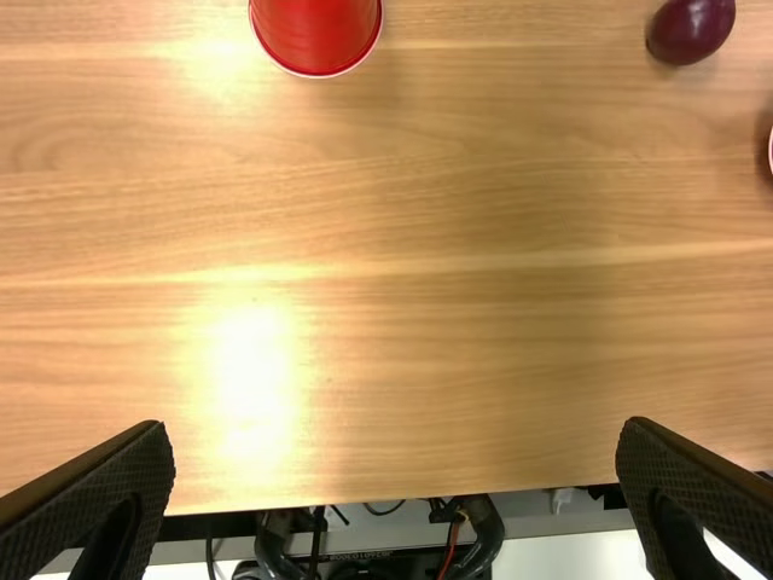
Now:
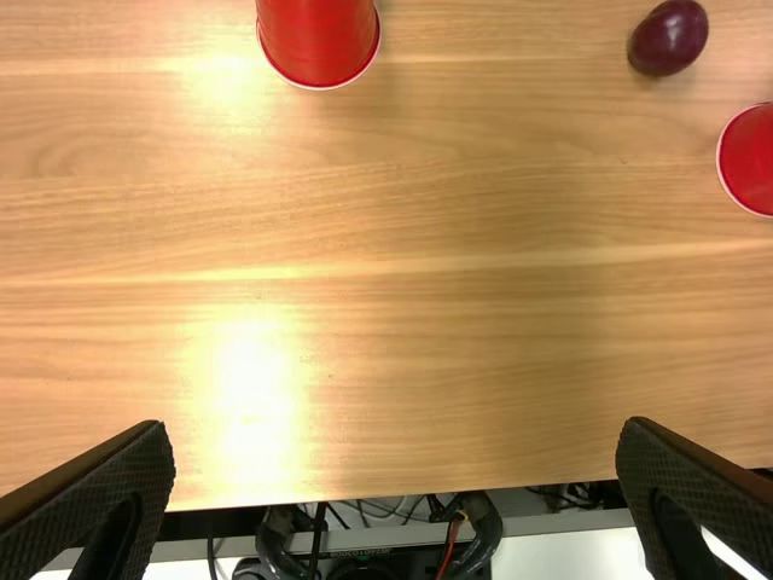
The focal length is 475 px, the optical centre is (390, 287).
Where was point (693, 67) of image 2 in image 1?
[716, 54]
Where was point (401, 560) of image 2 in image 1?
[402, 562]
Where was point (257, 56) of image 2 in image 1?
[250, 41]
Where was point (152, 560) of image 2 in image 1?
[152, 561]
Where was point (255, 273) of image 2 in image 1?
[251, 274]
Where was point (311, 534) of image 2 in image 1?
[310, 535]
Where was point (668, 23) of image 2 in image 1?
[692, 7]
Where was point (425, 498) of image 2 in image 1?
[426, 498]
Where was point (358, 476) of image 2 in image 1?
[357, 481]
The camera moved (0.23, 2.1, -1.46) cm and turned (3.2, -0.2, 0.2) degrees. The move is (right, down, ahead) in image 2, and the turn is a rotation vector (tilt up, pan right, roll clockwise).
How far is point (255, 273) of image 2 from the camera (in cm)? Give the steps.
In image 1: (251, 274)
Lens distortion: small
With the camera's turn undone = (251, 274) rotated by (-3.2, 0.2, -0.2) degrees = (253, 301)
Shift in y = 301 - 273 = 28 px
Pixels from centre = 301 - 287 = 14 px
Depth = (focal length · move down - pixels from centre · move ahead) / shift = (475 · 2.1 - 14 · (-1.46)) / 28 = (997.5 - (-20.44)) / 28 = 1017.94 / 28 = 36.4 cm
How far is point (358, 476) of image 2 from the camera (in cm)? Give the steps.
In image 1: (357, 481)
Lens distortion: small
With the camera's turn undone = (357, 481) rotated by (-3.2, 0.2, -0.2) degrees = (359, 513)
Shift in y = 513 - 476 = 37 px
Pixels from centre = 513 - 287 = 226 px
Depth = (focal length · move down - pixels from centre · move ahead) / shift = (475 · 2.1 - 226 · (-1.46)) / 37 = (997.5 - (-329.96)) / 37 = 1327.46 / 37 = 35.9 cm
